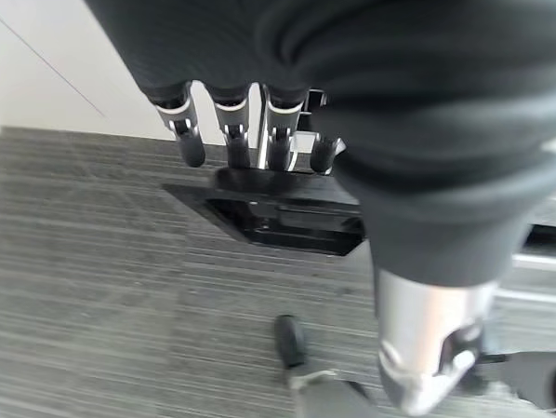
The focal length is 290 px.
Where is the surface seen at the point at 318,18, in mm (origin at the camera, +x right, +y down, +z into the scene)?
(7, -35, 54)

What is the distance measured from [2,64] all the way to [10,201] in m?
0.408

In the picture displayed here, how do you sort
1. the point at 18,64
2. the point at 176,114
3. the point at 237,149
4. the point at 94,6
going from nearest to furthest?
the point at 94,6 → the point at 176,114 → the point at 237,149 → the point at 18,64

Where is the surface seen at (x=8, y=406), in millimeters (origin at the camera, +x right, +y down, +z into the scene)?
(-696, 509, 691)

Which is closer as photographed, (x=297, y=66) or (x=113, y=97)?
(x=297, y=66)

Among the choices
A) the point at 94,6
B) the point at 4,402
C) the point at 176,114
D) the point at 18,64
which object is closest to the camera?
the point at 94,6

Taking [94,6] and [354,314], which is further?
[354,314]

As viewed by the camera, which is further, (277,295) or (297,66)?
(277,295)

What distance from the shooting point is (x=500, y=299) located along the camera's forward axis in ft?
2.234

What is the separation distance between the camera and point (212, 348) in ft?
2.282

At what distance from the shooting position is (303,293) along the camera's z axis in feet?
2.332

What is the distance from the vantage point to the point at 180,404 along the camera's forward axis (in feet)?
2.197

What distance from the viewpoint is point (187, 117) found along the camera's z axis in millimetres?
133

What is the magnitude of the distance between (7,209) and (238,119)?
99.7 cm

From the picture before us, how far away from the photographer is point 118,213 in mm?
783

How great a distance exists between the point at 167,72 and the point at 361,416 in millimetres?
324

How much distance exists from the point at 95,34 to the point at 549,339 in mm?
1128

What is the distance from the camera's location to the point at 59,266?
76.2 centimetres

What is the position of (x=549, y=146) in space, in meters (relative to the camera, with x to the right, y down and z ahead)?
(0.051, -0.012, 0.054)

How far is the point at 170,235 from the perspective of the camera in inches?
30.04

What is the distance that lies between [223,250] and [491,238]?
2.359 ft

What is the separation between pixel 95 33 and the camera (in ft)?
1.545

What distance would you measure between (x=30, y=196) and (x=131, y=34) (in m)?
0.986
